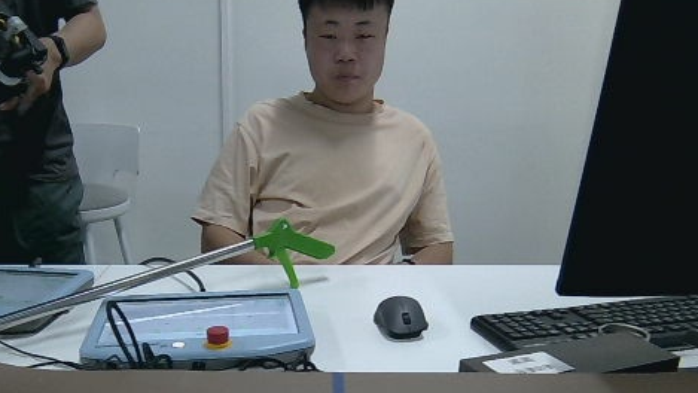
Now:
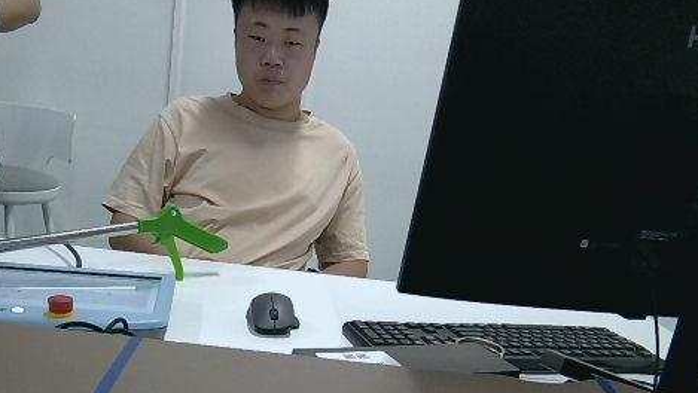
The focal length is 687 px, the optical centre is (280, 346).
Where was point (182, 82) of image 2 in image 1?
[234, 79]
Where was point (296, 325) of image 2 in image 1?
[426, 325]
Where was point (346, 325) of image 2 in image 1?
[473, 320]
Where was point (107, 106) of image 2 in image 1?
[163, 112]
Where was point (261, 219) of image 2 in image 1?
[351, 215]
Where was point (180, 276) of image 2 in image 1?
[295, 285]
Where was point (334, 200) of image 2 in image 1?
[417, 186]
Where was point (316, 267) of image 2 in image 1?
[407, 256]
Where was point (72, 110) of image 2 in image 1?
[129, 121]
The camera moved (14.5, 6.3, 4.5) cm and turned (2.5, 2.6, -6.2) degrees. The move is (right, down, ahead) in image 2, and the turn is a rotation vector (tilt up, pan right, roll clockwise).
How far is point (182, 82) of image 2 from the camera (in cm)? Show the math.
In image 1: (234, 79)
Lens distortion: small
With the camera's turn undone = (234, 79) rotated by (-2.5, -2.6, 6.2) degrees = (231, 107)
Shift in x = 231 − 182 = 49 px
Pixels from centre = 231 − 280 = -49 px
Depth = (focal length × move right − pixels from centre × move ahead) / shift = (687 × 14.5 − (-49) × 4.5) / 49 = (9961.5 − (-220.5)) / 49 = 10182 / 49 = 207.8 cm
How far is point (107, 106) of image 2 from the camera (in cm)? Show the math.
In image 1: (163, 112)
Lens distortion: small
With the camera's turn undone = (163, 112) rotated by (-2.5, -2.6, 6.2) degrees = (157, 130)
Shift in x = 157 − 107 = 50 px
Pixels from centre = 157 − 280 = -123 px
Depth = (focal length × move right − pixels from centre × move ahead) / shift = (687 × 14.5 − (-123) × 4.5) / 50 = (9961.5 − (-553.5)) / 50 = 10515 / 50 = 210.3 cm
